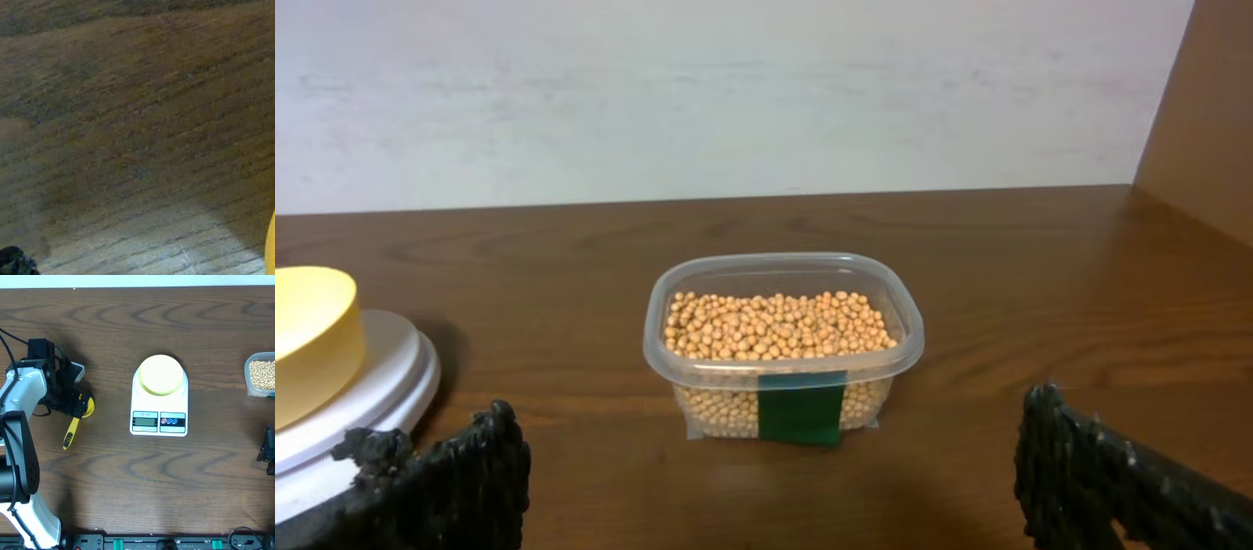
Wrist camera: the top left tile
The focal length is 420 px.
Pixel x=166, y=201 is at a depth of 102 mm.
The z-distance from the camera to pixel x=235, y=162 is 96 mm.
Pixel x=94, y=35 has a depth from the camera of 93 mm.
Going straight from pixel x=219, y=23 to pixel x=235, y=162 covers 32 mm.
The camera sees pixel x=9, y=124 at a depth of 103 mm.
